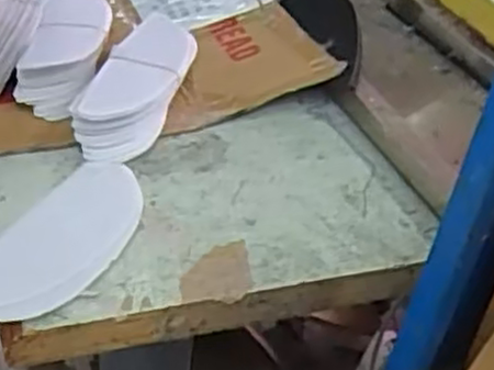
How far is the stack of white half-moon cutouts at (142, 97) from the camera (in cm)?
82.9
